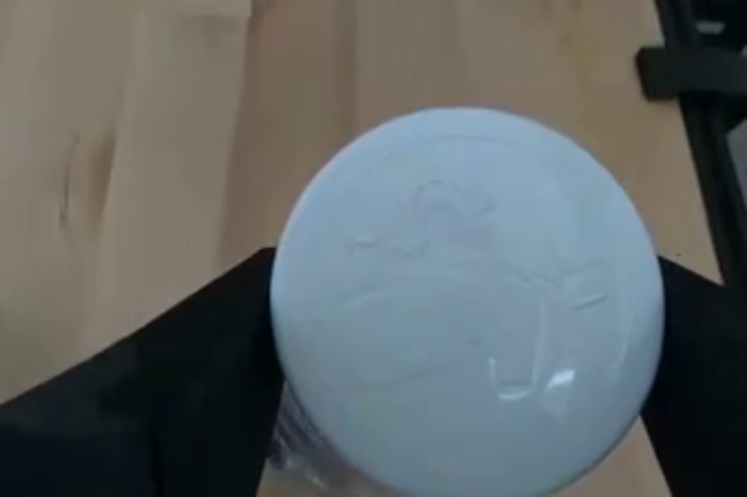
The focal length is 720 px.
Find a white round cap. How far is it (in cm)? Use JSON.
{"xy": [469, 283], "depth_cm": 8.7}
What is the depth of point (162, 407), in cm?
6.1
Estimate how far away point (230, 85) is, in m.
0.291
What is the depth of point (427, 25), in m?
0.323
